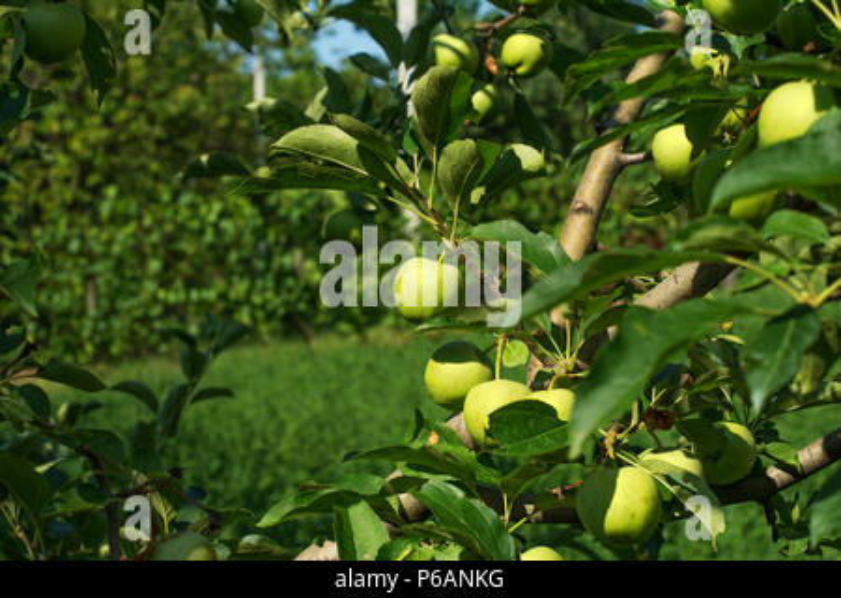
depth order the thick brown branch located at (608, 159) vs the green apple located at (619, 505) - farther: The thick brown branch
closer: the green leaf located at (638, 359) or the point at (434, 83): The green leaf located at (638, 359)
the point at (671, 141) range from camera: 107.6 cm
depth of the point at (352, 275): 138.8 cm
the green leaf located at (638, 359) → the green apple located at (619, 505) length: 20.6 cm
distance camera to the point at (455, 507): 98.8 cm
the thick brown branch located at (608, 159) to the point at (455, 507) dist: 50.6 cm
